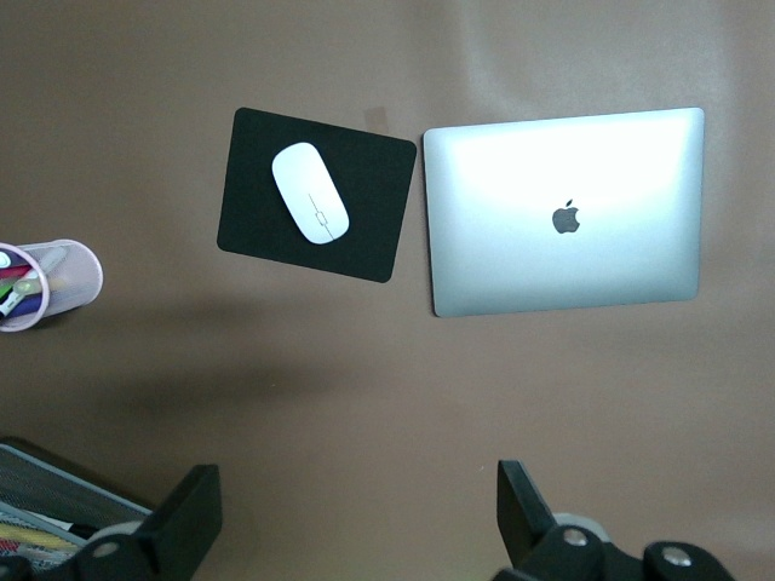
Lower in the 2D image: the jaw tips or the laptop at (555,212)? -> the jaw tips
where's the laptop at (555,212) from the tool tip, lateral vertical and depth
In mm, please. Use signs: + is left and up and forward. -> (-191, +123, +367)
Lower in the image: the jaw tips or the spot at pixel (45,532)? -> the spot at pixel (45,532)
